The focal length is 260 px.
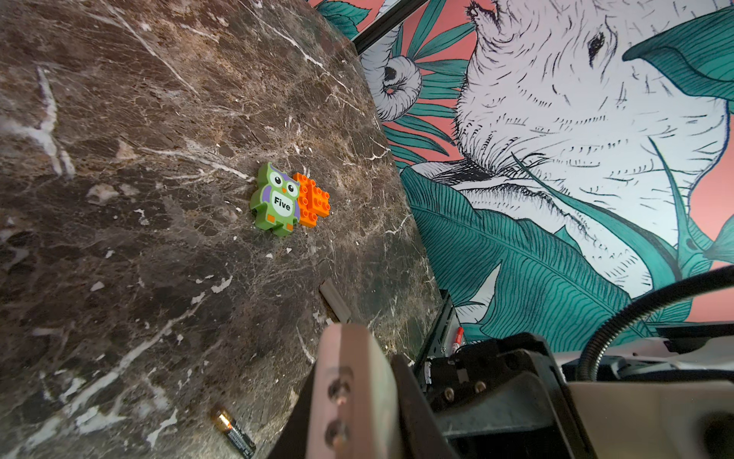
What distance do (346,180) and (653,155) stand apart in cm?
61.8

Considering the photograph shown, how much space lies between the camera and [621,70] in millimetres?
522

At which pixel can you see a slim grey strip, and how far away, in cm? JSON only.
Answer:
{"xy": [335, 299], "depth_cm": 34.1}

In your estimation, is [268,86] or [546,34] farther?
[546,34]

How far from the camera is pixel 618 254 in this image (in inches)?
22.19

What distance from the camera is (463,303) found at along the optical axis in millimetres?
737

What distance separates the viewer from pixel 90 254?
0.163 meters

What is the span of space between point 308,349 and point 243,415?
0.084m

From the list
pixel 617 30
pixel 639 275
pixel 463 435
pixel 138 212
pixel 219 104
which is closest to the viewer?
pixel 463 435

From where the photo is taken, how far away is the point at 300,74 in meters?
0.434

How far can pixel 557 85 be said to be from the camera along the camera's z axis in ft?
1.886

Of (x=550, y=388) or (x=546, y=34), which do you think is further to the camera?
(x=546, y=34)

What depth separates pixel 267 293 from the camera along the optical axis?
25.9 cm

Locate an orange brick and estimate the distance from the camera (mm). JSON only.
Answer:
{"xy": [314, 201], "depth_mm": 333}

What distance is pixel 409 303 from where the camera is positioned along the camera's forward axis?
520 millimetres

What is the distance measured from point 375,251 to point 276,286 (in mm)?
233

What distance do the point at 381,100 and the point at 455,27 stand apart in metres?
0.248

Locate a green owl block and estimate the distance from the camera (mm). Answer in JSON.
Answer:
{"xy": [276, 201], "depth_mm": 281}

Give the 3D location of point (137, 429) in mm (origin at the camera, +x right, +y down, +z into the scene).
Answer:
(-136, 120, 158)

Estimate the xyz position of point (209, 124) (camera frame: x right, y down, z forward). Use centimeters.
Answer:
(-15.2, -9.2, 26.2)
